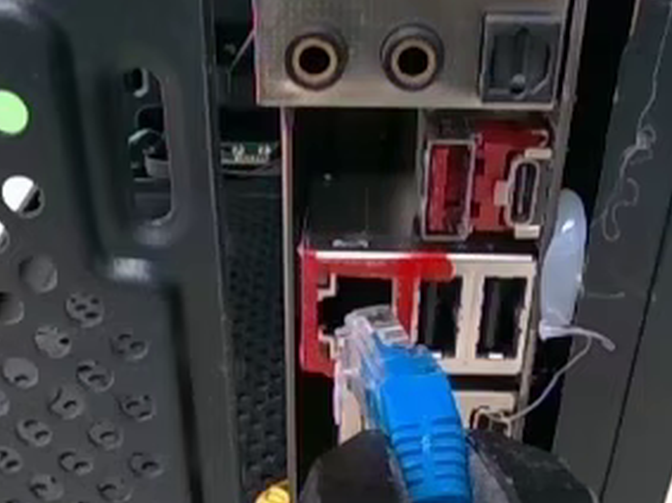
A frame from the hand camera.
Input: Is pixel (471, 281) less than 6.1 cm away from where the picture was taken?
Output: No
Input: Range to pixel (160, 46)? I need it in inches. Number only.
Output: 4.4
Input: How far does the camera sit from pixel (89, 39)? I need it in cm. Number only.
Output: 11.2
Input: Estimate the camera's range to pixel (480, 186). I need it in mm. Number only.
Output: 126
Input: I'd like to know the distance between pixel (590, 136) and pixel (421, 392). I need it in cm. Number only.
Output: 4.4
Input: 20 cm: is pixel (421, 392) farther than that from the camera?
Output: No
